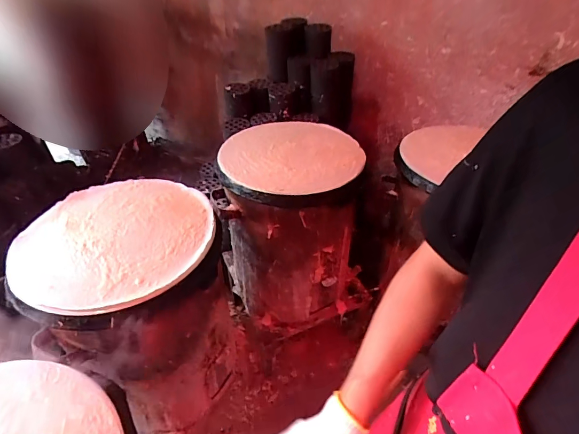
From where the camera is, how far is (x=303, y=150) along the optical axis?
39.55 inches

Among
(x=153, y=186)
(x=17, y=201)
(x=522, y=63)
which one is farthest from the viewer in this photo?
(x=522, y=63)

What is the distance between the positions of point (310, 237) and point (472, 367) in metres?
0.718

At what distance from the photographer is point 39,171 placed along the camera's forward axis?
1.317m

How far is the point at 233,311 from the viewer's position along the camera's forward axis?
1.565 meters

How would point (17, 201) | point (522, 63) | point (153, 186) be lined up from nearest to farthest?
point (153, 186), point (17, 201), point (522, 63)

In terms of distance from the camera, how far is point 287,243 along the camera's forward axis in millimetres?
957

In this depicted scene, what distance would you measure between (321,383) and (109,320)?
93.7 centimetres

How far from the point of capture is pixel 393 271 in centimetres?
113.3

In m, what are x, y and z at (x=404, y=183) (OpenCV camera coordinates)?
(0.316, -0.092, 1.033)

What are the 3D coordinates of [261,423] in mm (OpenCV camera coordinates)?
(-91, 685, 1249)

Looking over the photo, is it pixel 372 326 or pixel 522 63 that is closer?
pixel 372 326

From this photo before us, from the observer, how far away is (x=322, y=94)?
1.474 m

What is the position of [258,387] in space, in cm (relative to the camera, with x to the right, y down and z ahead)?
(-10.9, 59.7, 131.8)

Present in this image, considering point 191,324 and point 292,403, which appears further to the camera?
point 292,403

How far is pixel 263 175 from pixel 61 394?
0.579 metres

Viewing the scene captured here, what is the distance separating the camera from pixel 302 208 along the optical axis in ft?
2.885

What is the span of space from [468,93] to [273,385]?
1.343m

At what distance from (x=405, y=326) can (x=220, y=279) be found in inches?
41.26

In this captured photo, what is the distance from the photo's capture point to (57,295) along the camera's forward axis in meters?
0.630

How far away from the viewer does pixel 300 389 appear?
1.315 m

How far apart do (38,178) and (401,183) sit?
120.5 cm

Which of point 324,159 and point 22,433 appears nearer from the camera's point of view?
point 22,433
